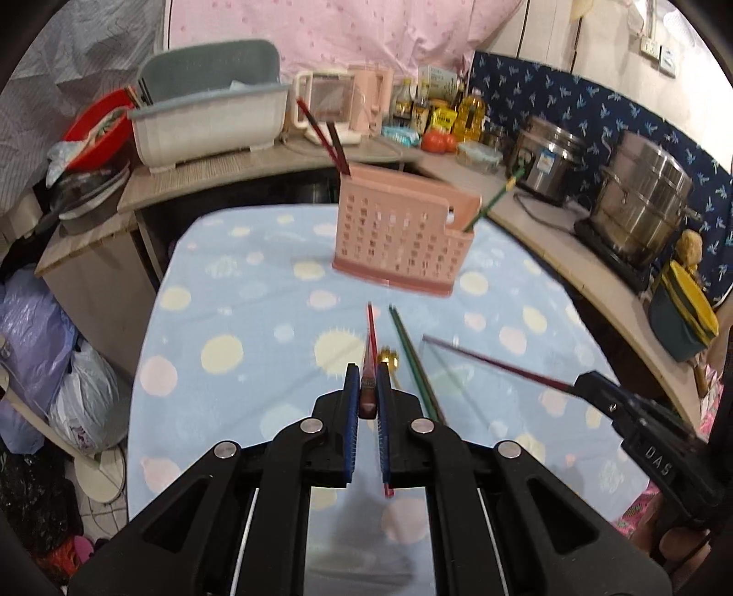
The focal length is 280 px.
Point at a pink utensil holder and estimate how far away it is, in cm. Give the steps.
Position in the image: (398, 236)
Endpoints: (338, 216), (470, 245)
Size in pixels = √((470 − 338)² + (245 − 216)²) = 135 px
True size ≈ 17.9 cm
Depth = focal length × true size / size in pixels = 280 × 17.9 / 135 = 37.1 cm
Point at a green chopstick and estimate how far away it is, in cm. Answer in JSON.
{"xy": [510, 184], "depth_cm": 32.7}
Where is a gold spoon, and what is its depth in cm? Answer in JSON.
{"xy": [385, 352], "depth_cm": 31.0}
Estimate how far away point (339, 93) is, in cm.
81.5
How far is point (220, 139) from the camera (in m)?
0.521
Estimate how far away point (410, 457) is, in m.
0.067
